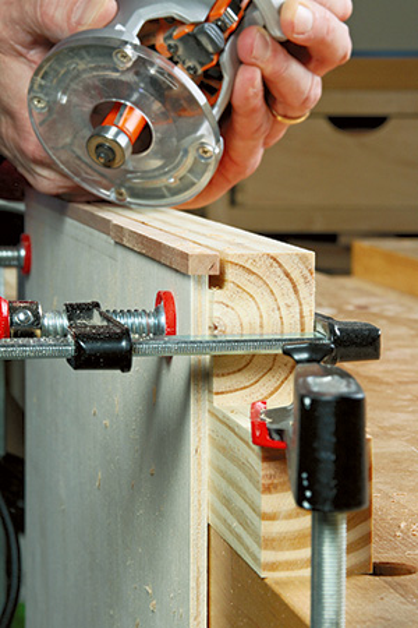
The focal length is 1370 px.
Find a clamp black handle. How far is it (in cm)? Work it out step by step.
Pixel: (328, 440)
Opposite edges: (323, 364), (332, 511)
Span in pixels = sqrt((332 - 323)^2 + (511 - 364)^2) = 147 px
Real span ≈ 6.0 cm
Depth = focal length * real span / span in pixels = 1370 * 6.0 / 147 = 55.9 cm
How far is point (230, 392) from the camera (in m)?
0.707
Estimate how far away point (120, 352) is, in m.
0.665
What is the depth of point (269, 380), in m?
0.715
